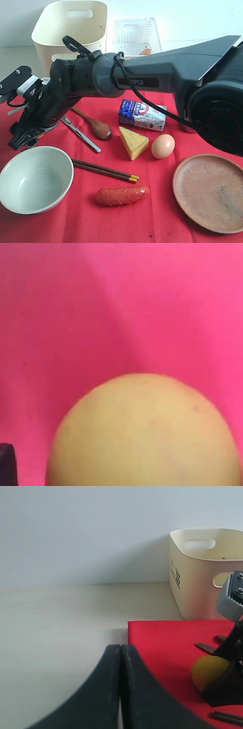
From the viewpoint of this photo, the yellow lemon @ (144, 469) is 0.098 m away.
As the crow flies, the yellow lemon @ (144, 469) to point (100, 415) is 0.017 m.
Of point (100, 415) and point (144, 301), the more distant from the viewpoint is point (144, 301).
